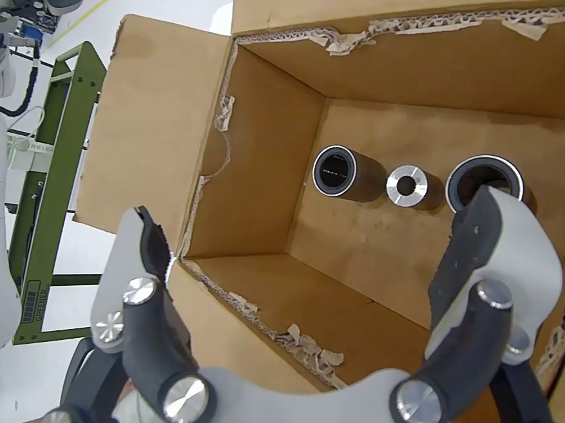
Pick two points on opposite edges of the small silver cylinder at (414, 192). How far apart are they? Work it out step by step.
Actual size ≈ 3.9 cm
Opposite edges: (414, 165), (414, 208)
Size in pixels = 208 - 165 = 43 px
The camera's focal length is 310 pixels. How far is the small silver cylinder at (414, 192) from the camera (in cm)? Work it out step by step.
Depth = focal length * actual size / size in pixels = 310 * 3.9 / 43 = 28.1 cm
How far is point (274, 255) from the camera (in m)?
0.40
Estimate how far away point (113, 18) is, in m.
3.10
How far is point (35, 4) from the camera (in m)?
0.27
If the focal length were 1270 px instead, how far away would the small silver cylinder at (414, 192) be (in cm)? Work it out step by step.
Depth = focal length * actual size / size in pixels = 1270 * 3.9 / 43 = 115.2 cm
